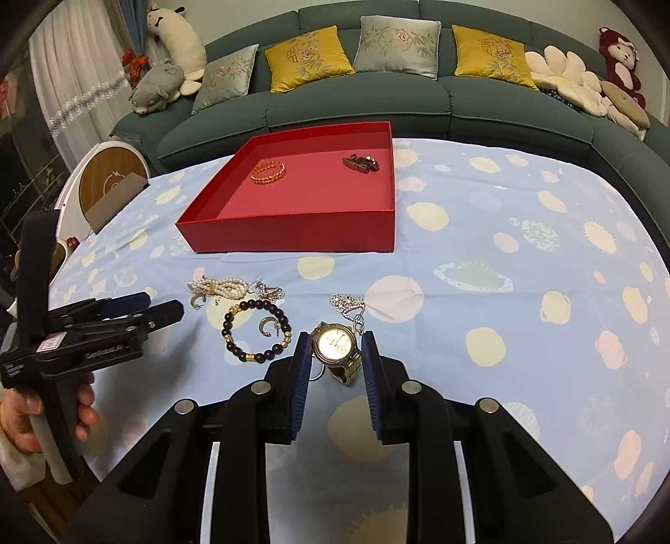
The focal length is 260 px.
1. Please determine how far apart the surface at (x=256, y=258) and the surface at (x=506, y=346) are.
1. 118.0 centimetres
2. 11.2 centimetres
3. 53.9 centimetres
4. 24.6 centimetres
4
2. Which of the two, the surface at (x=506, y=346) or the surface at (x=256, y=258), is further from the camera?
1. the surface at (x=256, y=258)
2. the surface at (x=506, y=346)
1
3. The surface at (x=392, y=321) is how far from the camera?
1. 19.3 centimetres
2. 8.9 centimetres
1
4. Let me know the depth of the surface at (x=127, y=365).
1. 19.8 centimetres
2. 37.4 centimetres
1
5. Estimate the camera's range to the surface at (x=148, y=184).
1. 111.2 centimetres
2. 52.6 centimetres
2
